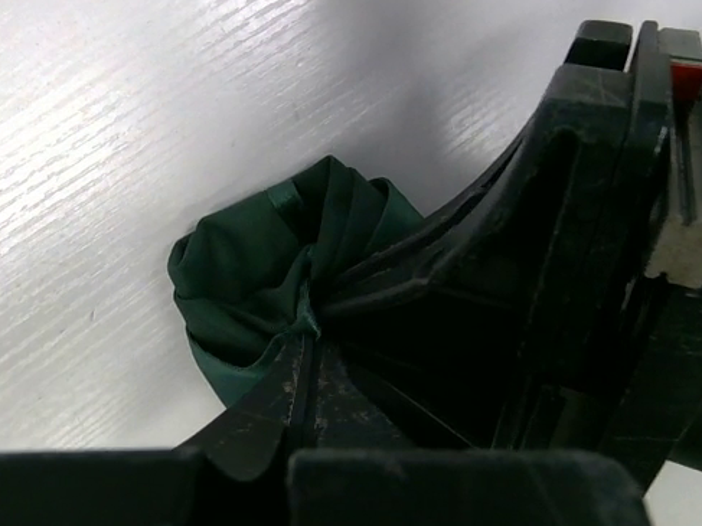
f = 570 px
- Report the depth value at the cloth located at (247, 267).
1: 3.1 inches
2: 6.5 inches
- 2
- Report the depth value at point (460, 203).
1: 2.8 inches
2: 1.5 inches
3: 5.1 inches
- 3
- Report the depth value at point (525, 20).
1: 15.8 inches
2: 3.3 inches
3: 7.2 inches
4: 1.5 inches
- 3
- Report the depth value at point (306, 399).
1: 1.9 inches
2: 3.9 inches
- 2
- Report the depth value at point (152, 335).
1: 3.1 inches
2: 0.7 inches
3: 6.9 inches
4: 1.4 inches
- 3
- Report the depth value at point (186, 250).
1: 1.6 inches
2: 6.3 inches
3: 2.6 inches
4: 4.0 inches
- 2
